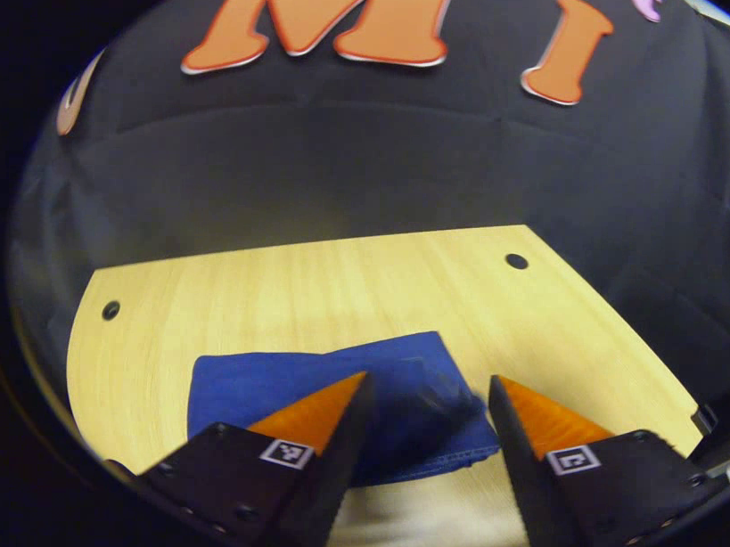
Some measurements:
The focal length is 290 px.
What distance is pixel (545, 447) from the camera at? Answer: 0.063 meters
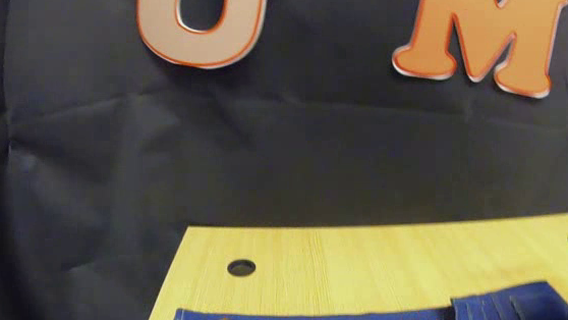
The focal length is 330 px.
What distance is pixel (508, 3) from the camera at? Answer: 0.405 meters
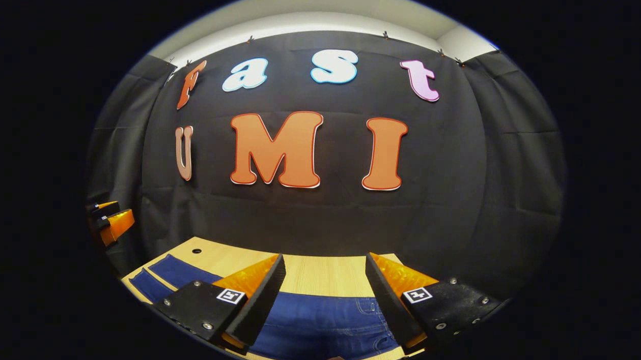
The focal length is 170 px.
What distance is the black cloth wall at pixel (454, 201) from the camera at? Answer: 0.564 meters
